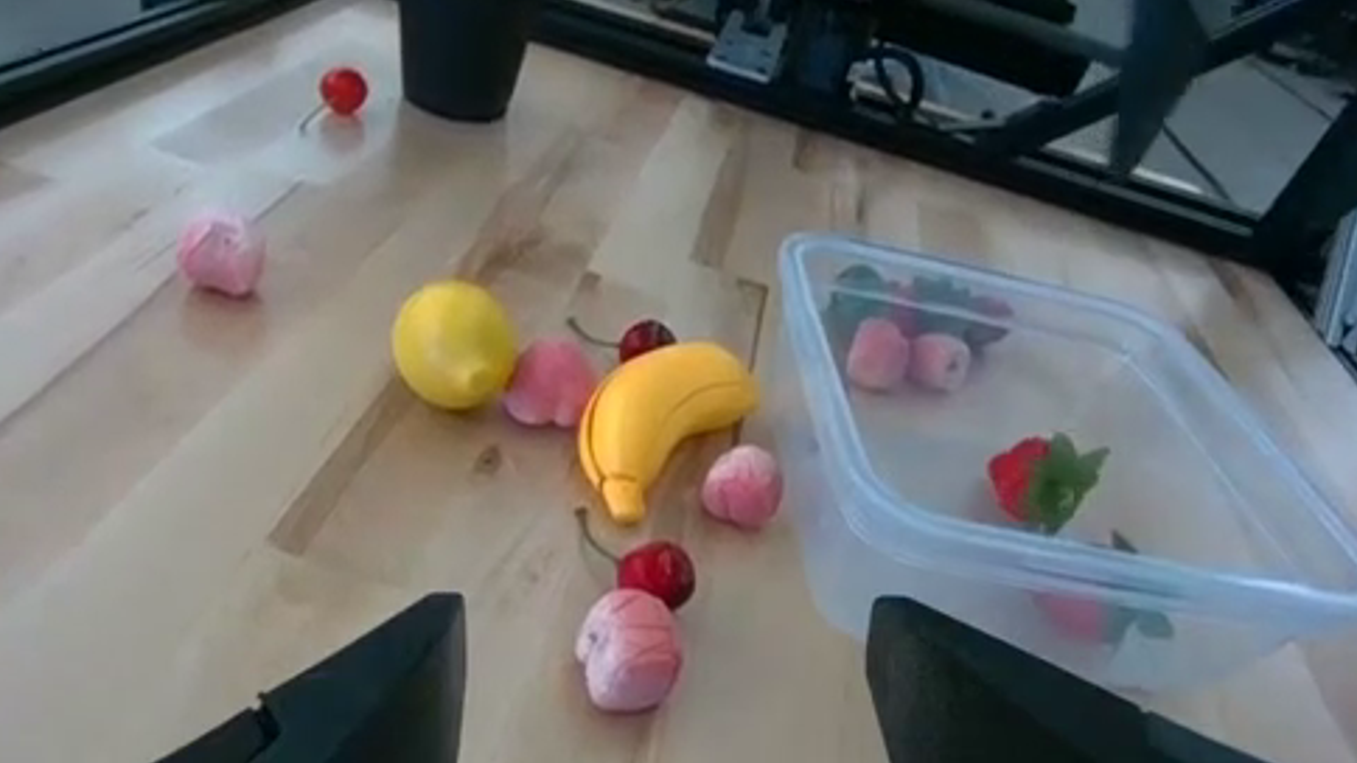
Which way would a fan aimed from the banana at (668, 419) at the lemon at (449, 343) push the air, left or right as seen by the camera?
left
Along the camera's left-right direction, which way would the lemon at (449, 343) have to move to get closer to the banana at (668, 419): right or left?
right
